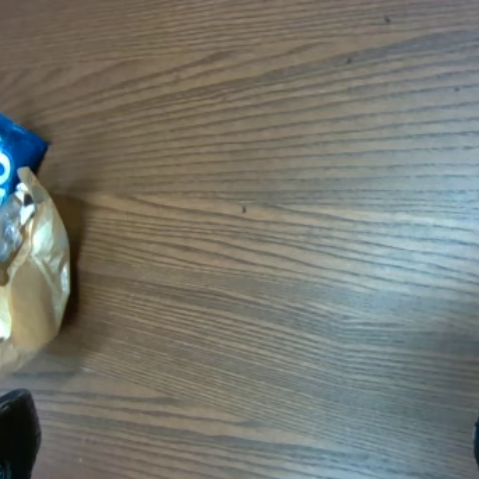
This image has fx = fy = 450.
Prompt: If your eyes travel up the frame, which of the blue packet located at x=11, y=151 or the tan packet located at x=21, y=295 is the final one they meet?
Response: the blue packet

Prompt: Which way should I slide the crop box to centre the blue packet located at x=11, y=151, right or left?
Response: left

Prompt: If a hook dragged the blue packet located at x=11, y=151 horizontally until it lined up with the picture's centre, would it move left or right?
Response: right

